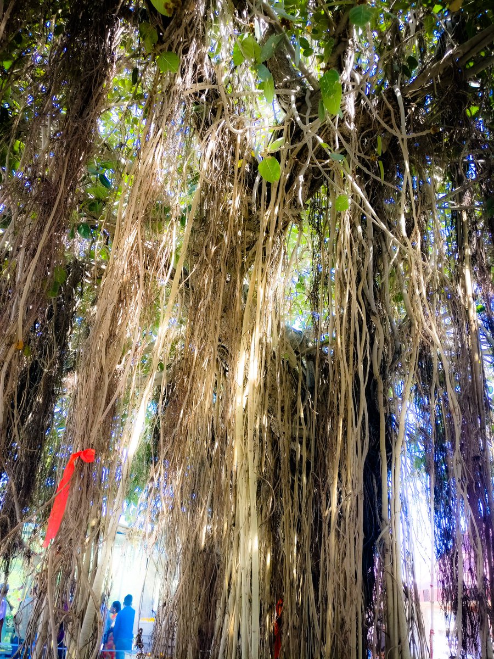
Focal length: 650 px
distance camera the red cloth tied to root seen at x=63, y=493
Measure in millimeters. 2094 mm.
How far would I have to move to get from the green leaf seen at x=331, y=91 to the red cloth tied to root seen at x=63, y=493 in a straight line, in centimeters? 172.6 cm.
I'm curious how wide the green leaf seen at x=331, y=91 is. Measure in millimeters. 79 mm.
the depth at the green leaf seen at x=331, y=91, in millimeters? 2459 mm.
